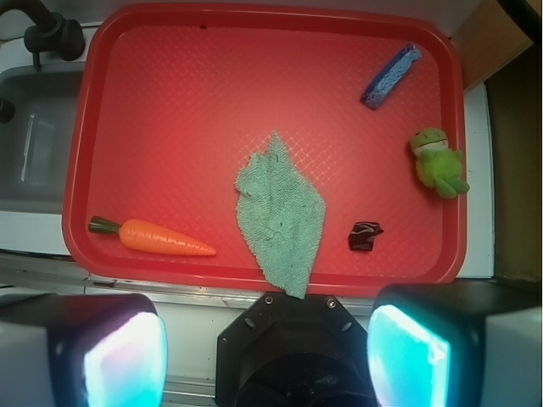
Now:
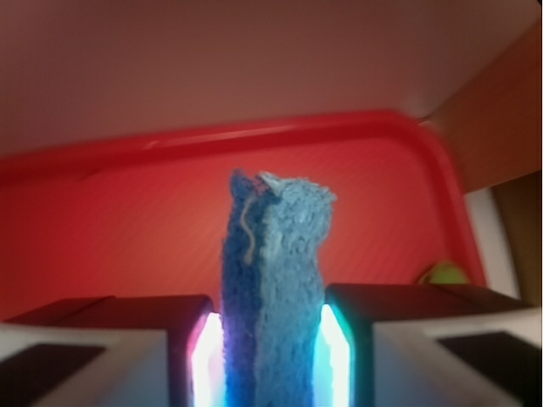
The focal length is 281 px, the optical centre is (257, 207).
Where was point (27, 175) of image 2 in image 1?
[164, 19]
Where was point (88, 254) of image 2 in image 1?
[195, 75]
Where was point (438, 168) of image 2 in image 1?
[448, 67]
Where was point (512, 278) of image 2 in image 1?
[493, 165]
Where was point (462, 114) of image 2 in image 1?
[471, 29]
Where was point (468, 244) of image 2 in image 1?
[459, 121]
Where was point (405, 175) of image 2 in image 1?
[423, 70]
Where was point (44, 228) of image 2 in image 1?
[169, 54]
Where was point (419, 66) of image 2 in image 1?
out of view
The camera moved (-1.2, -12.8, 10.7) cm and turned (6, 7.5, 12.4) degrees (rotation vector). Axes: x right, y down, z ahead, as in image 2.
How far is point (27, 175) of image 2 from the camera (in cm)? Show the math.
Match in image 1: (164, 19)
Lens distortion: too large to triangulate
Depth ≈ 20.4 cm
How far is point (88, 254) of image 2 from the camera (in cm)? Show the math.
Match in image 1: (195, 75)
Lens distortion: too large to triangulate
Depth ≈ 20.1 cm
